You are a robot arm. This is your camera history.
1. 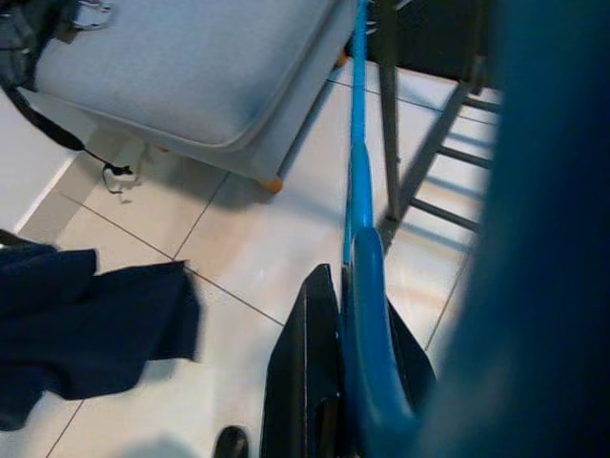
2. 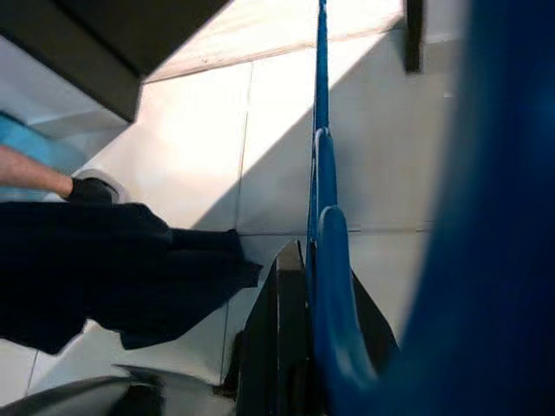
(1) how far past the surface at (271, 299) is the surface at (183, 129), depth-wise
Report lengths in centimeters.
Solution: 82.7
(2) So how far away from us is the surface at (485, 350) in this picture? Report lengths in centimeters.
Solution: 10.1
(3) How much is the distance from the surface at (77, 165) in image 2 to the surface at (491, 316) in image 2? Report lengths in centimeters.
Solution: 113.6
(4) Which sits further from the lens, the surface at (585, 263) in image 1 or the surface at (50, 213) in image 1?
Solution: surface at (50, 213) in image 1
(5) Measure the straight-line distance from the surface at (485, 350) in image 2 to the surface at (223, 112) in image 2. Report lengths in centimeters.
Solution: 84.5
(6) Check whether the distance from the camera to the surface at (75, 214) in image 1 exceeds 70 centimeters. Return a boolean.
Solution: True
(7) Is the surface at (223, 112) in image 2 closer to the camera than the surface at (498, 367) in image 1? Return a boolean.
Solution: False
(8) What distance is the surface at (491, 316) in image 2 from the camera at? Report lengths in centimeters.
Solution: 11.0
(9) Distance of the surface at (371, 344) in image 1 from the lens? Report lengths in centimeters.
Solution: 6.4
